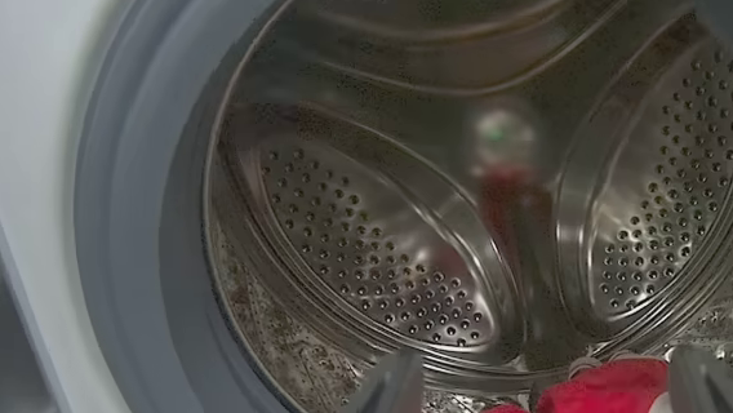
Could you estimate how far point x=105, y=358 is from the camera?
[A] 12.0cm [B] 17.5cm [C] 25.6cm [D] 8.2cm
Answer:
C
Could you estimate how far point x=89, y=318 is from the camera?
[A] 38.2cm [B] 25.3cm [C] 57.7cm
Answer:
B
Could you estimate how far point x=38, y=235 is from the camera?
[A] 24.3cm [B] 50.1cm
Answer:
A
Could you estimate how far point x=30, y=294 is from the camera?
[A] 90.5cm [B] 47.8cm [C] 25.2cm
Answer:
C
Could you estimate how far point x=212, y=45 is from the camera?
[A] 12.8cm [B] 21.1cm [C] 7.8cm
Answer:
B
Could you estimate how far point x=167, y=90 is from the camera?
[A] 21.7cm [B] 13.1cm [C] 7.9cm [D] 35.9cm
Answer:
A
